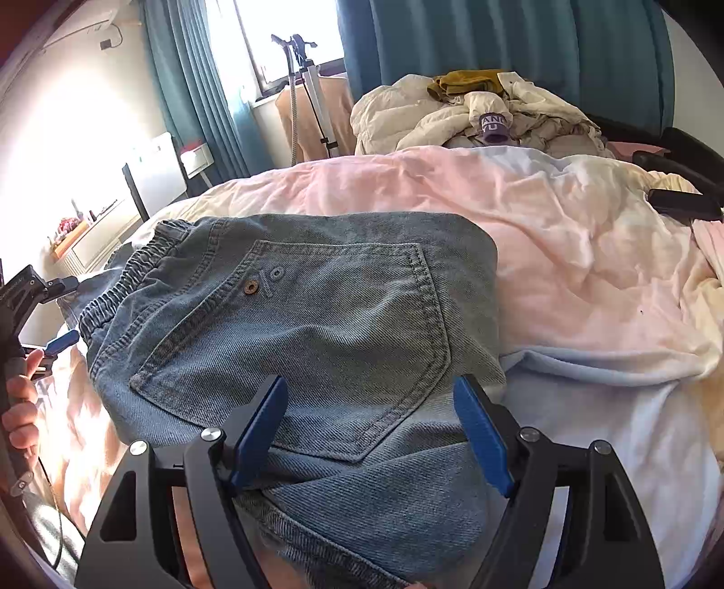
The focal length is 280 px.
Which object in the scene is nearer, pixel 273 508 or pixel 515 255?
pixel 273 508

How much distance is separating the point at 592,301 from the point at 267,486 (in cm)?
24.5

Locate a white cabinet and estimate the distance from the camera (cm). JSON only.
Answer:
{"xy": [154, 172], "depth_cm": 86.0}

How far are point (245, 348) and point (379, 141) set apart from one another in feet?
2.771

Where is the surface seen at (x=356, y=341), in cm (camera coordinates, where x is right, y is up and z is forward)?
(-0.6, -2.0, 14.8)

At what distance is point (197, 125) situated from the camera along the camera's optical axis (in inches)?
49.74

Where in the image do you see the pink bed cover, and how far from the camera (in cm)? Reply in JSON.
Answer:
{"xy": [566, 254], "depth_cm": 19.3}

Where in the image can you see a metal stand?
(303, 68)

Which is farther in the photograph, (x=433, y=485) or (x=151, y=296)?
(x=151, y=296)

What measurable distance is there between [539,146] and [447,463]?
2.828ft

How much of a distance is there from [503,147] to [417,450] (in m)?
0.411

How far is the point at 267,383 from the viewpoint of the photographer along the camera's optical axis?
10.3cm

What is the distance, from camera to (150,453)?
58 mm

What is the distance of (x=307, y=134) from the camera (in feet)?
3.811

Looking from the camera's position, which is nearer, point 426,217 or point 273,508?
point 273,508

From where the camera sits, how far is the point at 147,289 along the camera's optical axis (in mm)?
179

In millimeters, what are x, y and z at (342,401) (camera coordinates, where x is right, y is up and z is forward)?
(-13, -48, 131)

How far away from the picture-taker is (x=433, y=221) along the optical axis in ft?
0.614

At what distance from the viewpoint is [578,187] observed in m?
0.248

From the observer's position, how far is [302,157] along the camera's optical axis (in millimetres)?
1286
